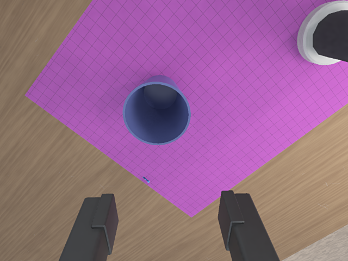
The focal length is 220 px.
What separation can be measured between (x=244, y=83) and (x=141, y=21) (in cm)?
19.8

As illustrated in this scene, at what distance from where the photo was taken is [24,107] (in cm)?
39.9

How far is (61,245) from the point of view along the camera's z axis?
0.558m

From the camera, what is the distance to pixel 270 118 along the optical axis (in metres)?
0.414

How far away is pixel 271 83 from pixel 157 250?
478 millimetres

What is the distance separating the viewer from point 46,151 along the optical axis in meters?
0.440

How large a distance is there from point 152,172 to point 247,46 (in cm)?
29.5

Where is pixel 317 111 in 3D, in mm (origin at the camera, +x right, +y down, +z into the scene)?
(264, -36, 408)

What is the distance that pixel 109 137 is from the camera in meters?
0.427

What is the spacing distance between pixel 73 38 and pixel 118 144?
0.197m

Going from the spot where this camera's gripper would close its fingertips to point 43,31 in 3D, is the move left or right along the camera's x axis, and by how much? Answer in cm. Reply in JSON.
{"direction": "left", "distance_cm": 20.1}

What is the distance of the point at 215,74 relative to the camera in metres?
0.377

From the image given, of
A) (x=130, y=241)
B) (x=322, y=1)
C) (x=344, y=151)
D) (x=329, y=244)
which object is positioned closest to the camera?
(x=322, y=1)

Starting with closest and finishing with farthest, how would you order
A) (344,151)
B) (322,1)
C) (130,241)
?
(322,1) < (344,151) < (130,241)

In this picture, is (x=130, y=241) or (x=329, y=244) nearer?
(x=130, y=241)

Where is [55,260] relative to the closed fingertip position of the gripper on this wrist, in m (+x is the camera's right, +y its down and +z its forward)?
(-0.307, 0.302, 0.469)

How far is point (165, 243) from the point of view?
1.838 feet

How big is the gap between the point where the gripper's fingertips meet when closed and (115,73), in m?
0.309

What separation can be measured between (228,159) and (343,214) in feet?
1.072

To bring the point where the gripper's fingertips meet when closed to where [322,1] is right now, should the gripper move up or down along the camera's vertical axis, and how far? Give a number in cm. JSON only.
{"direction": "up", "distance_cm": 23.1}

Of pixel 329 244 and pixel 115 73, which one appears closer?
pixel 115 73

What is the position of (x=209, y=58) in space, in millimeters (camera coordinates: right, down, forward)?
(58, -119, 366)

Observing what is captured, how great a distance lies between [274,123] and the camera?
1.373ft

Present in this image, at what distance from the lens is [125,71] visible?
0.373 m

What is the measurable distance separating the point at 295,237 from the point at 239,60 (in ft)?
1.547

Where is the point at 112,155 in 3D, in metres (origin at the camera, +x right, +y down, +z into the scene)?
(-0.124, 0.051, 0.445)

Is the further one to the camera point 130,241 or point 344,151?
point 130,241
